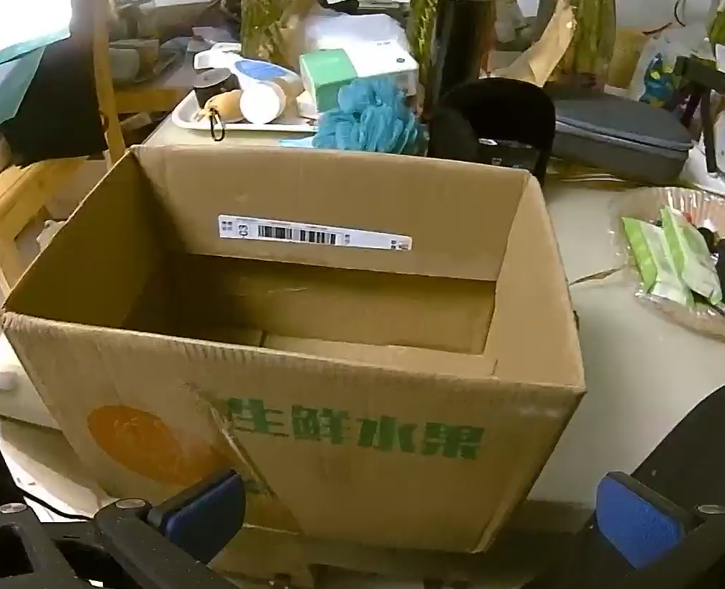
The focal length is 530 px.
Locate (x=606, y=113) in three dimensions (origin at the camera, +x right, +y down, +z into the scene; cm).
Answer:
(28.9, -22.6, 58.4)

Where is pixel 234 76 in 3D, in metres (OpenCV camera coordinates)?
(-0.189, -0.315, 0.724)

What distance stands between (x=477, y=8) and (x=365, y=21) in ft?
0.872

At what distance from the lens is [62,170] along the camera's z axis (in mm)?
783

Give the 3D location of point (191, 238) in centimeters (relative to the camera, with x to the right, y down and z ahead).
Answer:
(-12.1, -4.1, 36.8)

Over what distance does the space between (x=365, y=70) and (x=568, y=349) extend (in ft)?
1.710

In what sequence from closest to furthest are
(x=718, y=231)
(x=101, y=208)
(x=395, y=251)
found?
(x=101, y=208), (x=395, y=251), (x=718, y=231)

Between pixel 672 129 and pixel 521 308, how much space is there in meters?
0.452

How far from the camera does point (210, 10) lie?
118.3 centimetres

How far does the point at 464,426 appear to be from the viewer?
0.213m

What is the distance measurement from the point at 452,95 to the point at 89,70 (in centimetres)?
68.8

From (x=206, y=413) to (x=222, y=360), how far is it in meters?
0.037

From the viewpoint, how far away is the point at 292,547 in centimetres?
30.4

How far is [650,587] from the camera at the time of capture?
5.6 centimetres

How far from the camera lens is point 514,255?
1.048ft

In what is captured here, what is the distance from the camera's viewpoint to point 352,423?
0.220 metres

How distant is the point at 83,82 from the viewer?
79.8cm

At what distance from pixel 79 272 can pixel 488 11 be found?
51.9 cm

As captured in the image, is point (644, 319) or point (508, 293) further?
point (644, 319)

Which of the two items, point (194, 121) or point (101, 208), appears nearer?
point (101, 208)

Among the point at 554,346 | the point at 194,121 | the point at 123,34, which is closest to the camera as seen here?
the point at 554,346

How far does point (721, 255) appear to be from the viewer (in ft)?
1.546
